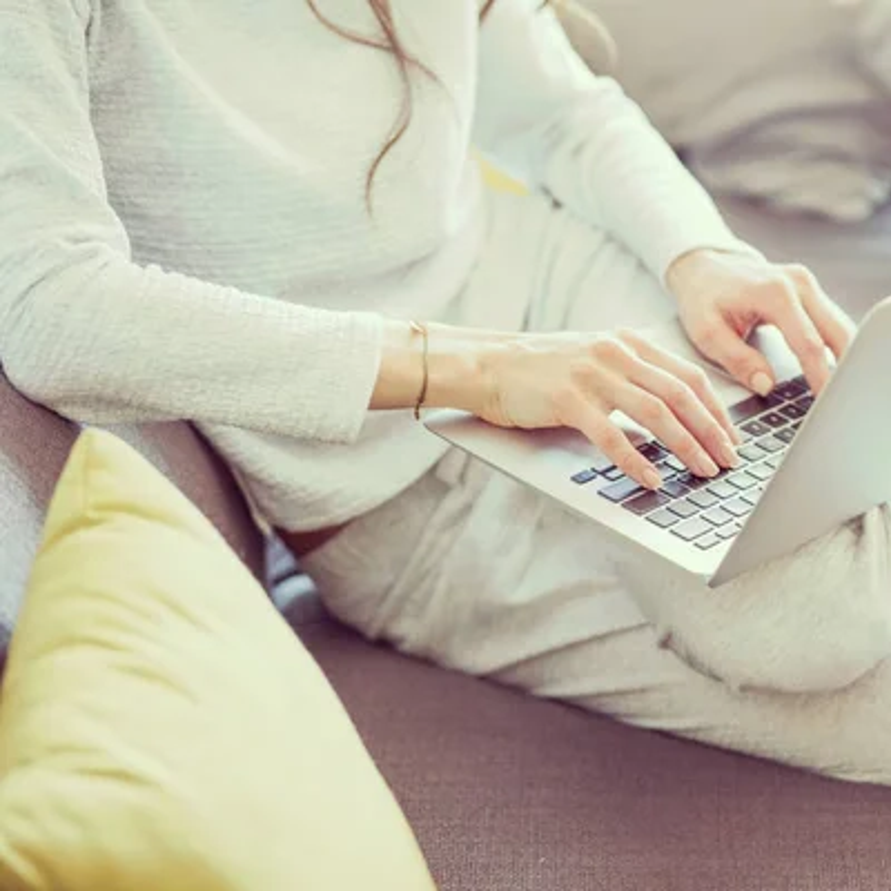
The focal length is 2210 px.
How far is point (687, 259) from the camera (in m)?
1.496
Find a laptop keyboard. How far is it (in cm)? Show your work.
Position in the image: (720, 493)
Edges: (633, 513), (811, 404)
Size in the image = √((811 − 633)² + (513 − 404)²) = 209 px
Physical size ≈ 12.1 cm
Distance = focal length × physical size ÷ size in the image = 2210 × 12.1 ÷ 209 = 127.9 cm
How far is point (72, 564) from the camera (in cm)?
104.8
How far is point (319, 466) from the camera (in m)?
1.394
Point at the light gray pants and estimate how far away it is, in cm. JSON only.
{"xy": [751, 644], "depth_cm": 130.0}
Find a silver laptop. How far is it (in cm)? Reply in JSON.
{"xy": [863, 413], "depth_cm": 116.3}
